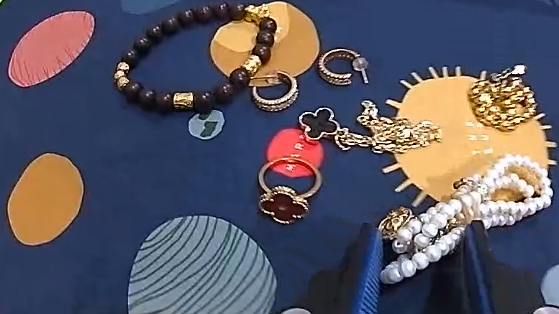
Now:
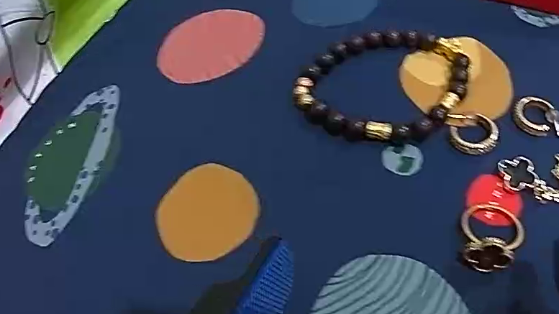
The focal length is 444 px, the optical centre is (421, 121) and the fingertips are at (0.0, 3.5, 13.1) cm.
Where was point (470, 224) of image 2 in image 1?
[266, 177]
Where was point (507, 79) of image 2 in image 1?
[314, 35]
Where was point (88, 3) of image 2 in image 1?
out of view
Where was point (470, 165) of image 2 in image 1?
[272, 122]
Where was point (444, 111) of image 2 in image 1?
[246, 74]
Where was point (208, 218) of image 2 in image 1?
[45, 204]
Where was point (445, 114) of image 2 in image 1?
[247, 76]
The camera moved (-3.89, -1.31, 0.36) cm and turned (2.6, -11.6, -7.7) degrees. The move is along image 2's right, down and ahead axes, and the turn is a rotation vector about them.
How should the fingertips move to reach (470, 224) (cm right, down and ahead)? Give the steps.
Match in image 1: (266, 177)
Lens distortion: too large to triangulate
Depth by eye ≈ 13.9 cm
Right of the camera = (x - centre x) · depth / focal length = (470 - 421) · 13.9 / 444 = 1.5 cm
Down from the camera = (y - centre y) · depth / focal length = (224 - 121) · 13.9 / 444 = 3.2 cm
From the fingertips = (right, down, depth) - fingertips = (1.5, 3.2, 13.9) - (0.0, 3.5, 13.1) = (1.5, -0.3, 0.8) cm
Would closing now pinch that exact spot? maybe
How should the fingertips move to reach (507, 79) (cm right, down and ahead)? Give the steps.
Match in image 1: (314, 35)
Lens distortion: small
Without the rotation = (314, 35) rotated by (-2.6, 11.6, 7.7) degrees = (417, 50)
Disparity in x = 417 - 507 = -90 px
Pixels from centre = 417 - 421 = -4 px
Depth = (focal length · move right - pixels from centre · move ahead) / disparity = (444 · (-3.89) - (-4) · 0.36) / (-90) = (-1727.16 - (-1.44)) / (-90) = -1725.72 / (-90) = 19.2 cm
Right of the camera = (x - centre x) · depth / focal length = (507 - 421) · 19.2 / 444 = 3.7 cm
Down from the camera = (y - centre y) · depth / focal length = (79 - 121) · 19.2 / 444 = -1.8 cm
From the fingertips = (right, down, depth) - fingertips = (3.7, -1.8, 19.2) - (0.0, 3.5, 13.1) = (3.7, -5.3, 6.1) cm
Would closing now pinch that exact spot? no
